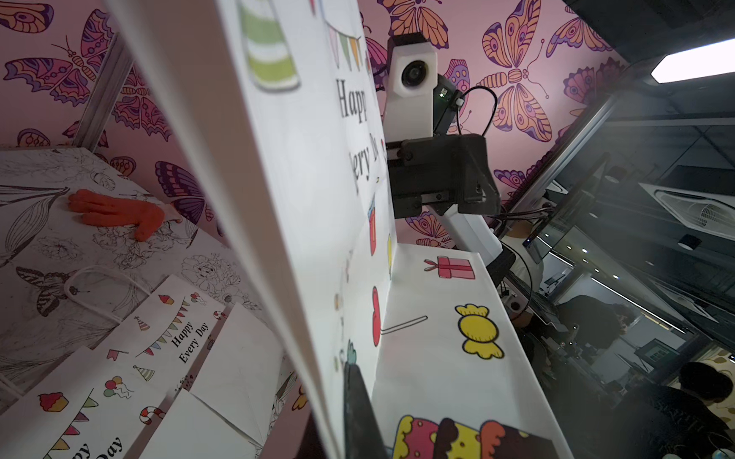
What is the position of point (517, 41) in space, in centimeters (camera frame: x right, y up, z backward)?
(35.0, 41.6, -68.7)

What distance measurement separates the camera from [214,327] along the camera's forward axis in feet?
1.701

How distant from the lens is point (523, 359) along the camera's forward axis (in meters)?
0.145

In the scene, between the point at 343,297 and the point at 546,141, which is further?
the point at 546,141

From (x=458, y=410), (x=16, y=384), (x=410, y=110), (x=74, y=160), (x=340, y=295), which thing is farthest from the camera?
(x=74, y=160)

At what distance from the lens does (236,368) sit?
1.561 feet

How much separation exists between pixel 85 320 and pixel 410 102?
1.675ft

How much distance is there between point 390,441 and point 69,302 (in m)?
0.519

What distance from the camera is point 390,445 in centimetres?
10.4

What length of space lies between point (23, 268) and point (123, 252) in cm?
13.7

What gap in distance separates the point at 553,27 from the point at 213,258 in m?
0.946

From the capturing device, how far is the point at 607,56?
0.708 metres

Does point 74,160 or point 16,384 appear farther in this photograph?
point 74,160

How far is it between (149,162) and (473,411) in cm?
88.1

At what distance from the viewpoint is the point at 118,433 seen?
31.7 cm

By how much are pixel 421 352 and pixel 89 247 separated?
0.606 metres

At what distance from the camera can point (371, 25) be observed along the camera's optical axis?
65.6 centimetres

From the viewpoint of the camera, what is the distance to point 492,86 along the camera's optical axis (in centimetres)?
71.1

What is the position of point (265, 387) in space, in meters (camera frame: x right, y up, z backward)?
(-0.182, -0.260, -0.498)

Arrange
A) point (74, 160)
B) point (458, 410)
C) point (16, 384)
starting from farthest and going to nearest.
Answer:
point (74, 160) > point (16, 384) > point (458, 410)

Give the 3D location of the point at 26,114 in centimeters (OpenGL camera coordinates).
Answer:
(-69.5, 22.1, -51.4)

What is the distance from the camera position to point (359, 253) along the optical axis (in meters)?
0.120

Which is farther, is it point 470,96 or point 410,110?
point 470,96
